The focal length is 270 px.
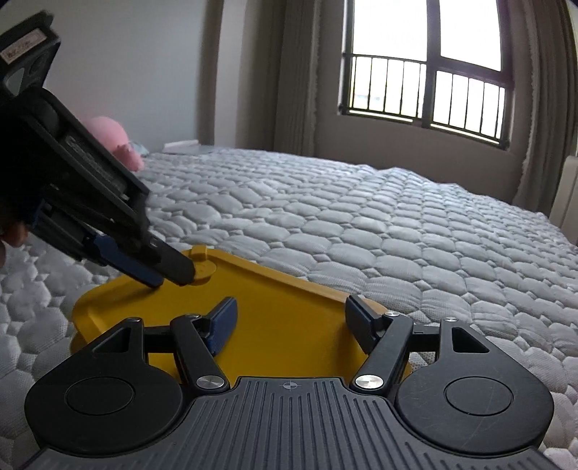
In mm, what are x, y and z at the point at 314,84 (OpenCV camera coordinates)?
(190, -1181, 1821)

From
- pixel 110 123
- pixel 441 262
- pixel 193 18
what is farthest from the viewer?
pixel 193 18

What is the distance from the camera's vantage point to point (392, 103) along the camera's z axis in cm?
172.6

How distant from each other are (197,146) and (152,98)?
0.398m

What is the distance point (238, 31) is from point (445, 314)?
194.0cm

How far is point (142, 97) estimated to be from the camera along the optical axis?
1131 millimetres

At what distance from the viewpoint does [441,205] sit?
665 millimetres

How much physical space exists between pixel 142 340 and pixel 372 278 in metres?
0.299

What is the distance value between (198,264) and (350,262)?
224 millimetres

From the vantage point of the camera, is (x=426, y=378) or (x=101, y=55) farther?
(x=101, y=55)

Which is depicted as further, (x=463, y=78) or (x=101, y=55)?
(x=463, y=78)

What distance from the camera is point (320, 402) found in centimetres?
5.2

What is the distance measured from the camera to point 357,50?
1.666 m

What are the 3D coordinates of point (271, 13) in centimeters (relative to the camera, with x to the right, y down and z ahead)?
(-14.4, -179.6, 158.8)

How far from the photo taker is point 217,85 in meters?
1.446

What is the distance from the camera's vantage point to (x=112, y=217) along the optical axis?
0.099 metres

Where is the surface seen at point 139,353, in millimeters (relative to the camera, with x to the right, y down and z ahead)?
(-43, 33, 64)

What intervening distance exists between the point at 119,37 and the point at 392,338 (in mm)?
1558

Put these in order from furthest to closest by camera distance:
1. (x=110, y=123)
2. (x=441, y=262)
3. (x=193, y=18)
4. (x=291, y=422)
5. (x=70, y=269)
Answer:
(x=193, y=18) > (x=110, y=123) > (x=441, y=262) > (x=70, y=269) > (x=291, y=422)

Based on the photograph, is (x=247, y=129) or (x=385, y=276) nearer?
(x=385, y=276)

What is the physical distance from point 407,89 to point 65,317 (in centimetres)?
215.9

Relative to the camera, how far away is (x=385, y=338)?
7.7cm

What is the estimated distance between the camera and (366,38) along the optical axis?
1591 mm
